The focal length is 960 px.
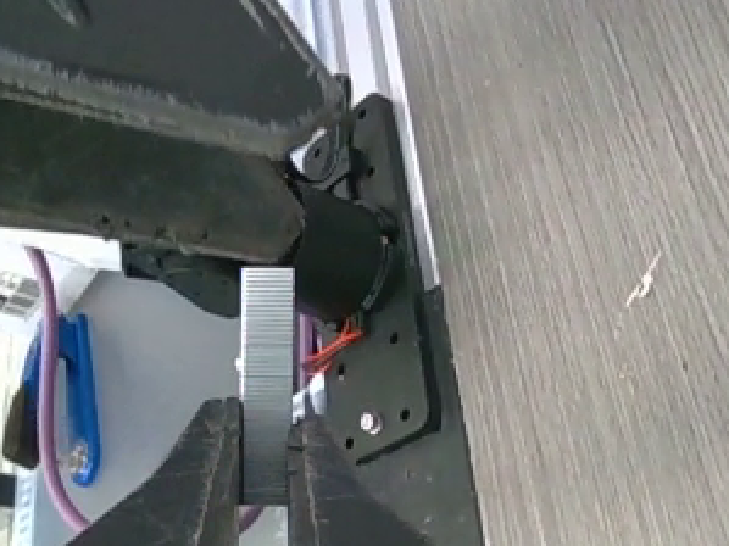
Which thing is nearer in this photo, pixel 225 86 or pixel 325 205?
pixel 225 86

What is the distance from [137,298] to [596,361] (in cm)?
42.6

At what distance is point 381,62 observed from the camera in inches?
21.53

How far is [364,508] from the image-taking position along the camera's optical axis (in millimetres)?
98

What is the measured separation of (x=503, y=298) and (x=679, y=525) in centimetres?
12.9

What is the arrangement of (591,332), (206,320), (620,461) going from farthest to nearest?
1. (206,320)
2. (591,332)
3. (620,461)

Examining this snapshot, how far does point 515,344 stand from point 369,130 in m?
0.166

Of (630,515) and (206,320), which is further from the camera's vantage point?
(206,320)

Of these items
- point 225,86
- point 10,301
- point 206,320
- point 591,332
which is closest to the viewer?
point 225,86

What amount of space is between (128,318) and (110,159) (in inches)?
22.51

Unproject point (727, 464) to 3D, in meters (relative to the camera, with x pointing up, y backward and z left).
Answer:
(-0.065, -0.331, -0.122)

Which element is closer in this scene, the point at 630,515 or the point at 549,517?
the point at 630,515

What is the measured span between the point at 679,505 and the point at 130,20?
279 mm

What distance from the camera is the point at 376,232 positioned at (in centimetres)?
47.1

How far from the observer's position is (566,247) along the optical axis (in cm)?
41.1

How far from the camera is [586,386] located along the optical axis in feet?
1.258

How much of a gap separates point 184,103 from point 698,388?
269 mm

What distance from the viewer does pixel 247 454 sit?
139 mm

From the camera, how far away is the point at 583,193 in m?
0.412

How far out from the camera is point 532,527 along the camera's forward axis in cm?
38.4

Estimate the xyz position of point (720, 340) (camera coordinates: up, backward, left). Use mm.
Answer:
(-24, -346, -124)

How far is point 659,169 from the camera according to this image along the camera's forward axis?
385mm

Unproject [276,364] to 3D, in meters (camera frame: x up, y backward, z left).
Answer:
(-0.014, -0.143, 0.013)
